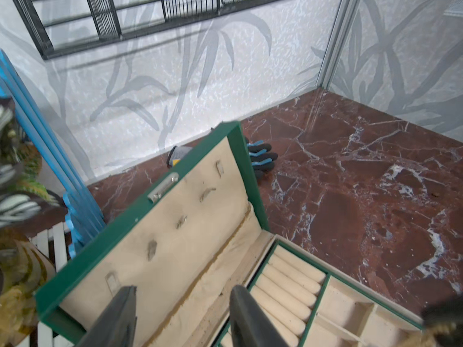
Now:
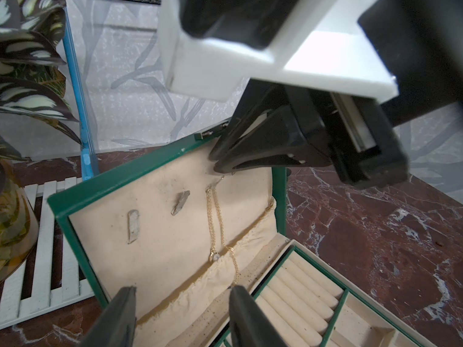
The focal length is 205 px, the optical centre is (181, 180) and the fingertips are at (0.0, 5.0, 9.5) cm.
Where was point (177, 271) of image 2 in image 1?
[165, 301]
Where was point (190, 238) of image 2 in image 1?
[171, 270]
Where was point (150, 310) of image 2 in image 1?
[147, 339]
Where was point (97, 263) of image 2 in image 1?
[88, 323]
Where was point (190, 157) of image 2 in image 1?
[150, 213]
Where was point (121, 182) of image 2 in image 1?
[93, 262]
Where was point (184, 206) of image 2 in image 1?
[157, 251]
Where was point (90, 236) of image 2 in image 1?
[77, 308]
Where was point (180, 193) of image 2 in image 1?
[150, 243]
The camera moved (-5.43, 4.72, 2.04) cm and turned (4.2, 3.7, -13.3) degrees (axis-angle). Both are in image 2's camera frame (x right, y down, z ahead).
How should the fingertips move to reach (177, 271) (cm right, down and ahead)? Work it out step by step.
In image 1: (165, 301)
Lens distortion: small
Without the rotation = (165, 301) rotated by (-4.2, -3.7, 13.3) degrees = (120, 315)
Shift in x = 120 − 177 = -57 px
Pixels from centre = 120 − 181 = -61 px
Depth = (focal length × move right − pixels from centre × move ahead) ÷ shift = (205 × (-5.43) − (-61) × 2.04) ÷ (-57) = (-1113.15 − (-124.44)) ÷ (-57) = -988.71 ÷ (-57) = 17.3 cm
Right of the camera ≈ -0.3 cm
Down from the camera ≈ 7.2 cm
Offset = (right, down, depth) − fingertips = (-0.3, 7.2, 17.3) − (0.0, 5.0, 9.5) = (-0.3, 2.2, 7.8) cm
Between the fingers? no
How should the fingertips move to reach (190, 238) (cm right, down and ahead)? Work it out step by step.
In image 1: (171, 270)
Lens distortion: small
Without the rotation = (171, 270) rotated by (-4.2, -3.7, 13.3) degrees = (134, 283)
Shift in x = 134 − 190 = -56 px
Pixels from centre = 134 − 181 = -47 px
Depth = (focal length × move right − pixels from centre × move ahead) ÷ shift = (205 × (-5.43) − (-47) × 2.04) ÷ (-56) = (-1113.15 − (-95.88)) ÷ (-56) = -1017.27 ÷ (-56) = 18.2 cm
Right of the camera ≈ 0.8 cm
Down from the camera ≈ 4.9 cm
Offset = (right, down, depth) − fingertips = (0.8, 4.9, 18.2) − (0.0, 5.0, 9.5) = (0.8, -0.1, 8.7) cm
Between the fingers? no
